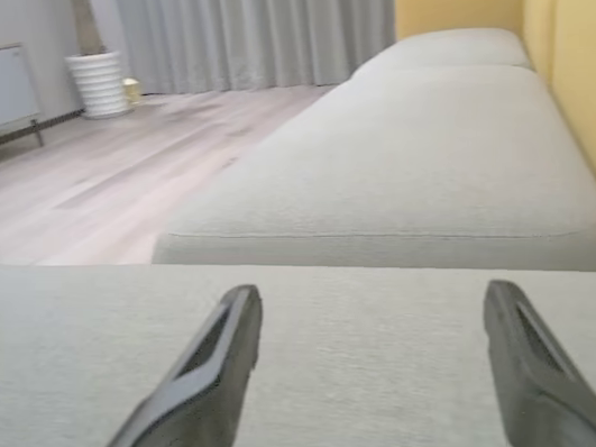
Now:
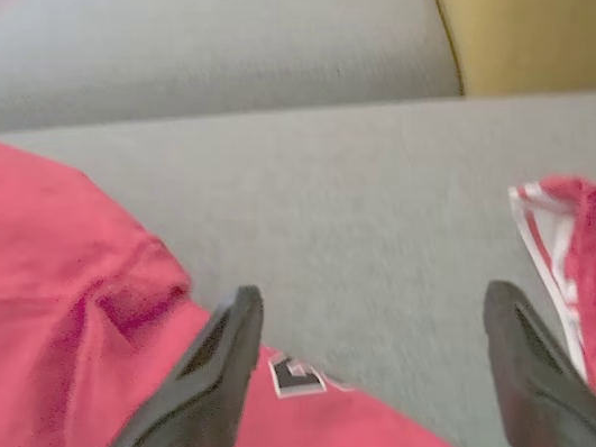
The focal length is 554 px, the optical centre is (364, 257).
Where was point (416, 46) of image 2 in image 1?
[592, 225]
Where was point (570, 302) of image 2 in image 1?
out of view
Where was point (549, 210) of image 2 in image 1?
out of view
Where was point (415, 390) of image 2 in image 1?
out of view
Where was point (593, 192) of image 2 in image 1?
out of view
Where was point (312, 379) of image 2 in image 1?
out of view
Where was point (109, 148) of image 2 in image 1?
[339, 285]
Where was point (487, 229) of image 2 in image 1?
out of view
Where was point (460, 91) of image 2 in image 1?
out of view
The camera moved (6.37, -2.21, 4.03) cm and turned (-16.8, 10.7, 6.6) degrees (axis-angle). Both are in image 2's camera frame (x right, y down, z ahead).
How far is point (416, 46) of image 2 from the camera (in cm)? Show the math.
Same point in image 1: (592, 225)
Lens distortion: small
With the camera's turn undone = (592, 225) rotated by (16.8, -10.7, -6.6) degrees = (474, 40)
Parallax in x = 474 − 416 = 58 px
Pixels from centre = 474 − 364 = 110 px
Depth = (focal length × move right − pixels from centre × move ahead) ÷ parallax = (554 × 6.37 − 110 × 4.03) ÷ 58 = (3528.98 − 443.3) ÷ 58 = 3085.68 ÷ 58 = 53.2 cm
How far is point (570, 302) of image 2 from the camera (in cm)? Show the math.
Same point in image 1: out of view, so can't triangulate
Depth by eye ≈ 21.0 cm
